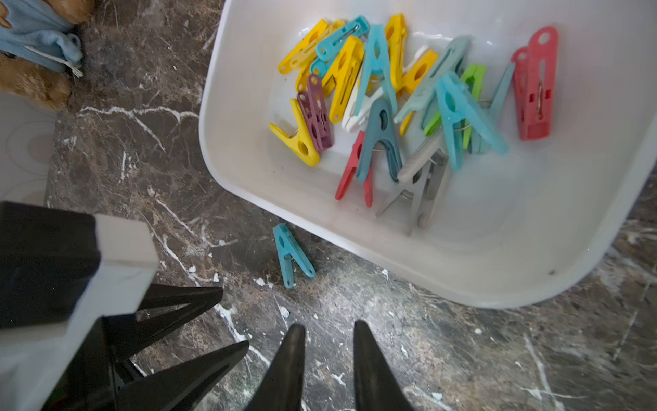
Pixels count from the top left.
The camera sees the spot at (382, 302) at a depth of 0.19 meters.
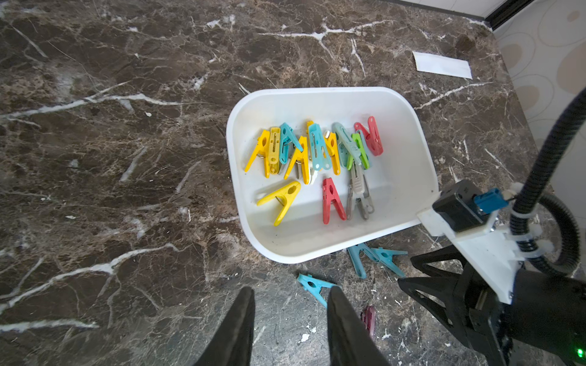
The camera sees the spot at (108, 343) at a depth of 0.18 meters.
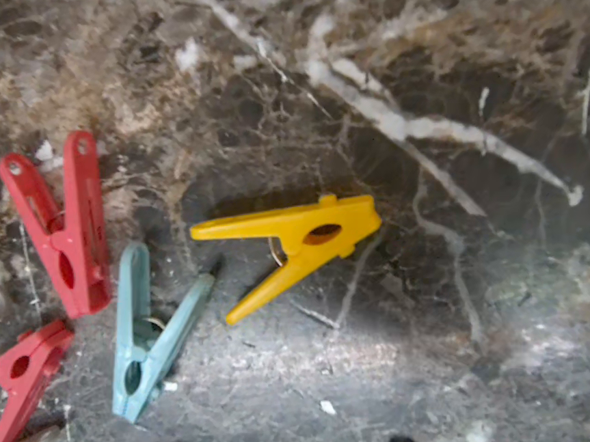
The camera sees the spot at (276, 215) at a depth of 0.13 meters.
